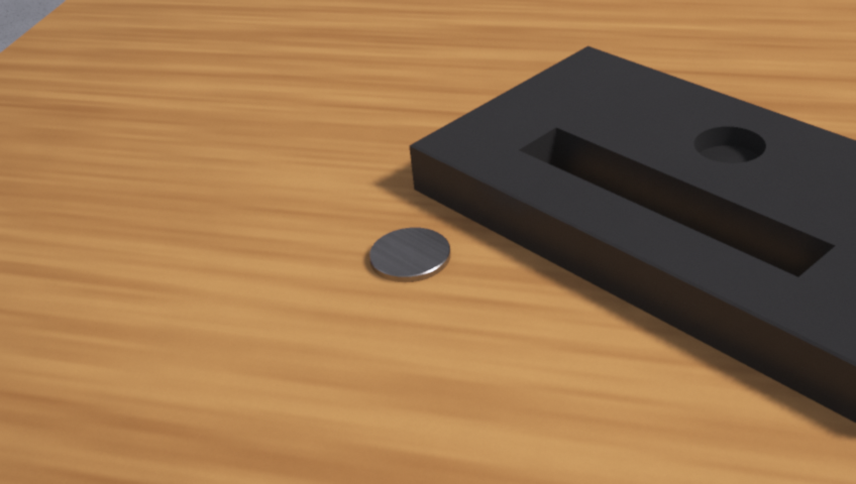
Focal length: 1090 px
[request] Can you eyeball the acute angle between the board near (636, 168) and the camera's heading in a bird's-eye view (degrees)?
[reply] ~39°
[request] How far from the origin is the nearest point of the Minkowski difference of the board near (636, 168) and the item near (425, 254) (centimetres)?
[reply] ~1 centimeter
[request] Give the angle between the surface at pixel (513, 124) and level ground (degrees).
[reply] ~0°
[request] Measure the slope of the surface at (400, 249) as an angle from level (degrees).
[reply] ~0°
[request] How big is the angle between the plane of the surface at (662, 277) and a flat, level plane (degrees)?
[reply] ~89°
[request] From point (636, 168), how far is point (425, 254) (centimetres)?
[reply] ~5 centimeters
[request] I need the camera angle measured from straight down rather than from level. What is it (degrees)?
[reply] ~54°
